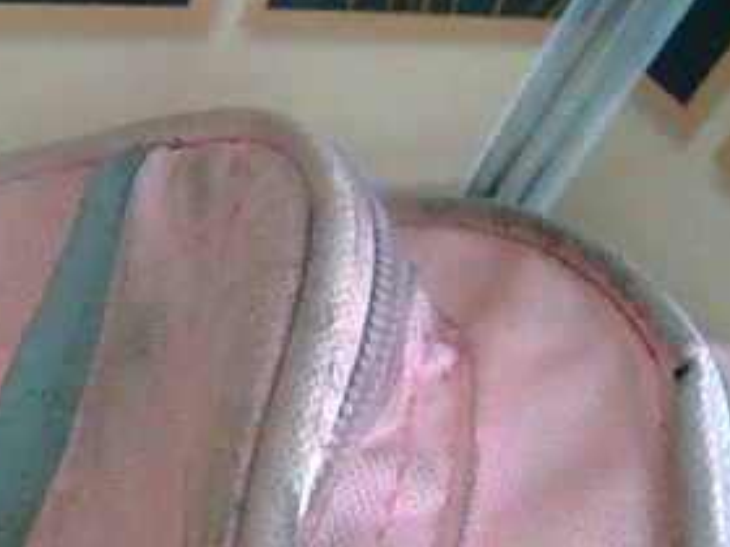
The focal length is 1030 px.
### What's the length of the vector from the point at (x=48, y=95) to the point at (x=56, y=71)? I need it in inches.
0.5

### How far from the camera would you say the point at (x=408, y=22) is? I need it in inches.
22.3

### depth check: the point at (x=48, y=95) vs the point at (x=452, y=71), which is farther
point at (x=452, y=71)

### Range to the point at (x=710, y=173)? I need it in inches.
24.3

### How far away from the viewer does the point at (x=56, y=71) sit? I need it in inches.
18.2

